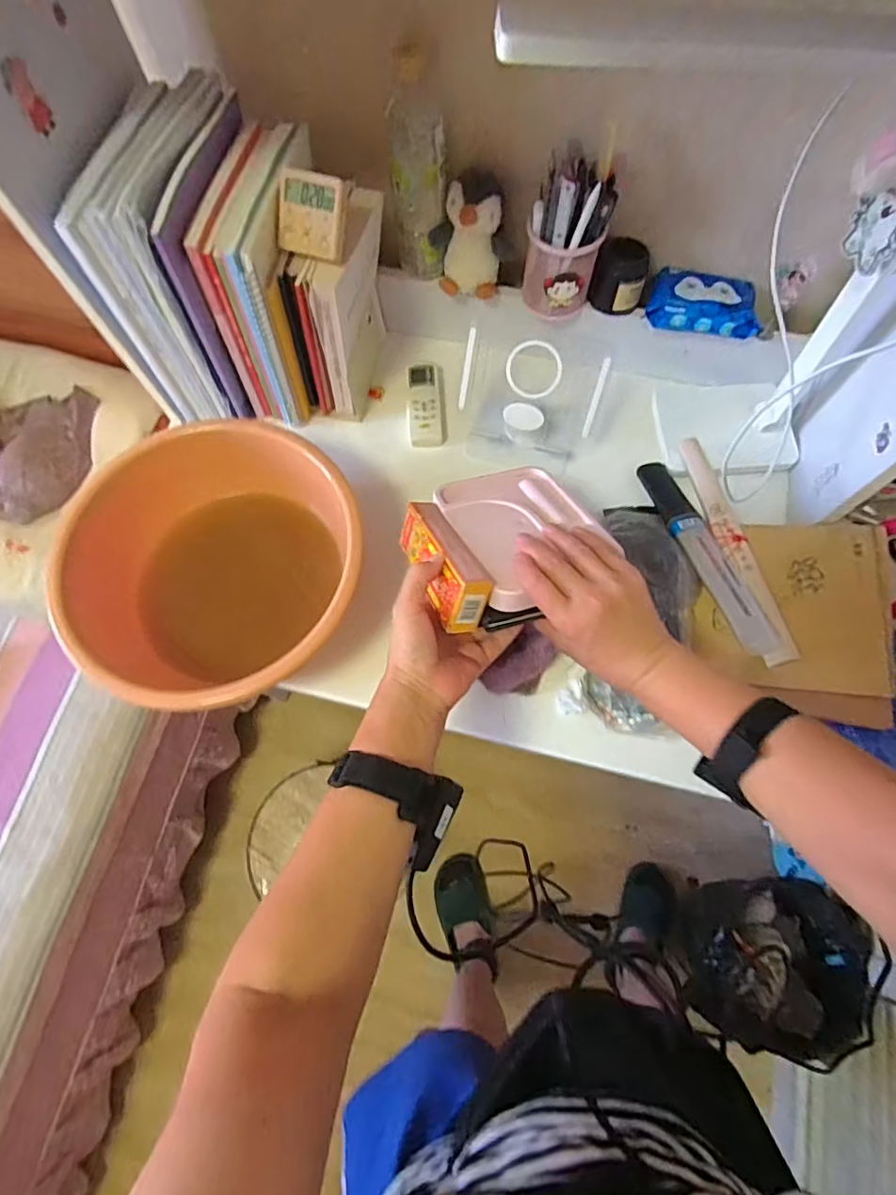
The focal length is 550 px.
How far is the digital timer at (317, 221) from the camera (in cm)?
54.1
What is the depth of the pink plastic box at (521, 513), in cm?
51.5
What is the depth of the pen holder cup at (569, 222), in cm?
62.4
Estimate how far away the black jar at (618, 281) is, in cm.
66.4
